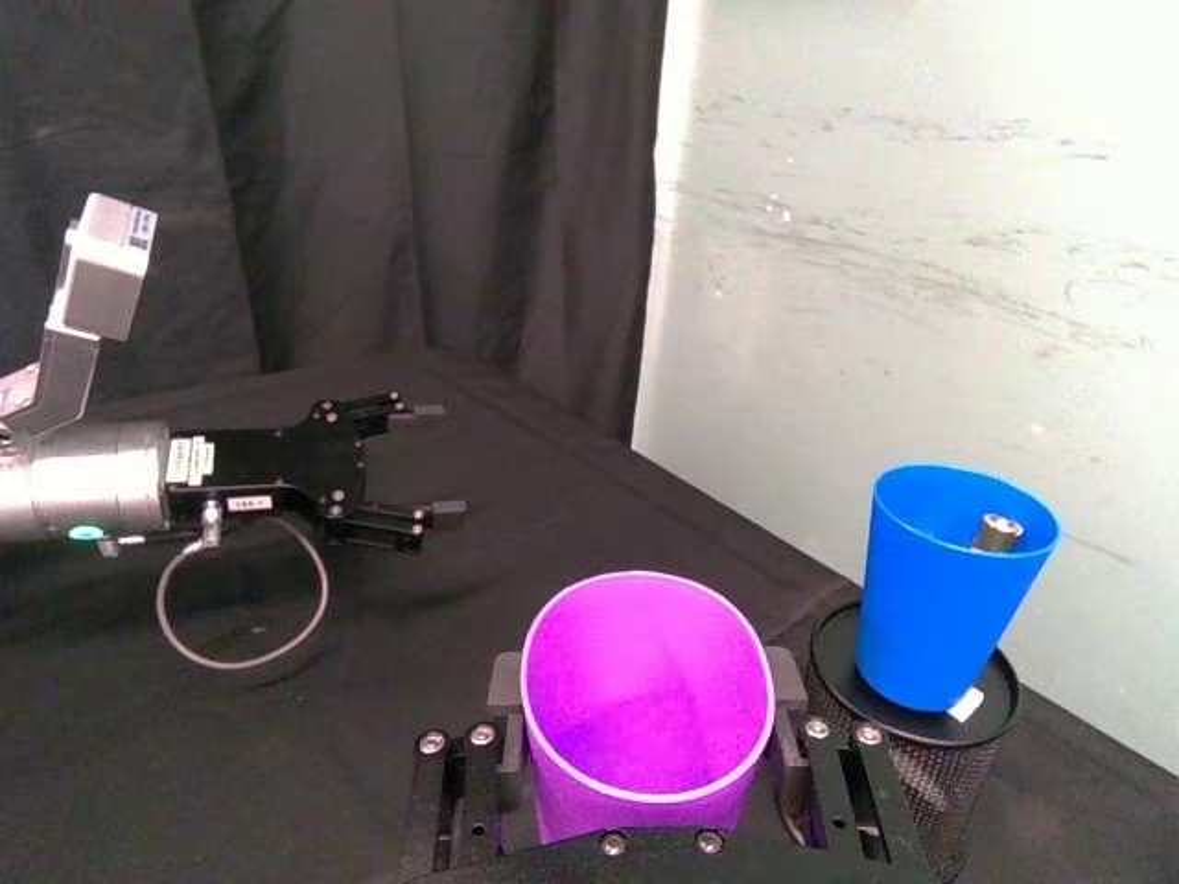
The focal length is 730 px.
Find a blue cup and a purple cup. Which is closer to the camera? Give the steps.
Blue cup: at (944, 599), depth: about 24.9 cm
Purple cup: at (645, 671), depth: about 17.3 cm
Comparison: 17.3 < 24.9
Answer: purple cup
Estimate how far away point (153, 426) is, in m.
0.37
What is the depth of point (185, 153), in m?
0.67
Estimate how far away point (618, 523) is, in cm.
57.4
